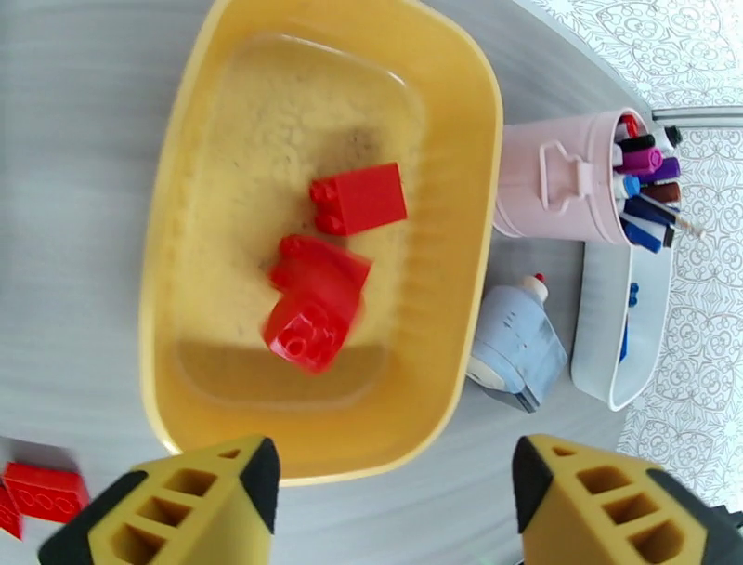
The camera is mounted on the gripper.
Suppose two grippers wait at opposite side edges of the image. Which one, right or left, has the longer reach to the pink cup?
left
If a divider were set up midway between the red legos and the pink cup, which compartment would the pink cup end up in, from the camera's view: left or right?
right
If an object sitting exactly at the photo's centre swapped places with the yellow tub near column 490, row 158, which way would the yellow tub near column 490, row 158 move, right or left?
left
